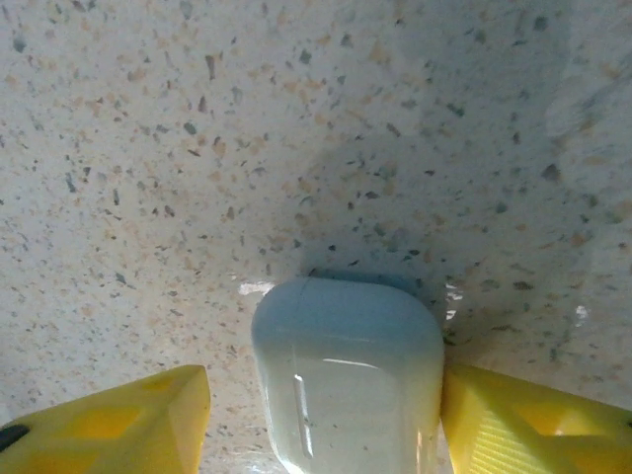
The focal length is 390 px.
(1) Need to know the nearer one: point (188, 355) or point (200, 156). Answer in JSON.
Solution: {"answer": "point (200, 156)"}
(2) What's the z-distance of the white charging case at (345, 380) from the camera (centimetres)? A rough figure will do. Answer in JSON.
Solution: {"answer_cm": 9}
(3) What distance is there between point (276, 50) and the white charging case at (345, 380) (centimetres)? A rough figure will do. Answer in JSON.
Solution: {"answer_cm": 7}
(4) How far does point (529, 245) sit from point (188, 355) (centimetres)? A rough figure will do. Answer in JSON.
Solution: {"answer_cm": 11}
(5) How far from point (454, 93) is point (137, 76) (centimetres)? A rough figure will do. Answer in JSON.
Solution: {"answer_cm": 7}
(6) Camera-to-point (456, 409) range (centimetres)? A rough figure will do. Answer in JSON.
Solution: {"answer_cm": 8}
